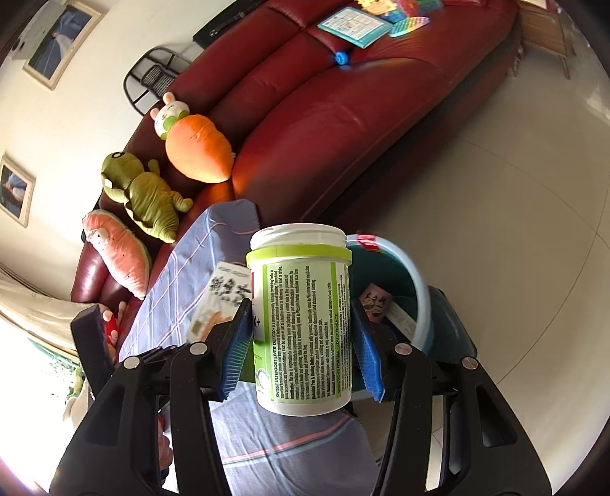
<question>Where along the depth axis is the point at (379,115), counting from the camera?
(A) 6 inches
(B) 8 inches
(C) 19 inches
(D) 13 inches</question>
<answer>C</answer>
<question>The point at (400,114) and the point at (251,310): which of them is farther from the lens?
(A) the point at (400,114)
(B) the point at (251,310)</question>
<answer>A</answer>
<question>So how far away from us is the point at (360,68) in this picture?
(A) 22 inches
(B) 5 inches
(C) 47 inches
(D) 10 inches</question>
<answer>A</answer>
